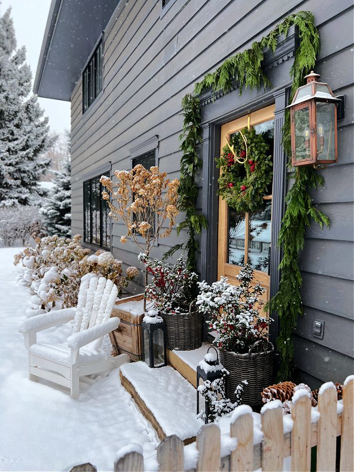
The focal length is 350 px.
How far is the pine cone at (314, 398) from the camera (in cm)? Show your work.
Opposite edges: (315, 389), (315, 406)
Actual size ≈ 9.2 cm
Size in pixels = 406 - 389 = 17 px
Distance from the camera = focal length × actual size / size in pixels = 350 × 9.2 / 17 = 189.4 cm
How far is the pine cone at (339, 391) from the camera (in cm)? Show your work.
Opposite edges: (338, 382), (340, 400)
Actual size ≈ 9.0 cm
Size in pixels = √((340 - 338)² + (400 - 382)²) = 18 px
Distance from the camera = focal length × actual size / size in pixels = 350 × 9.0 / 18 = 175.0 cm
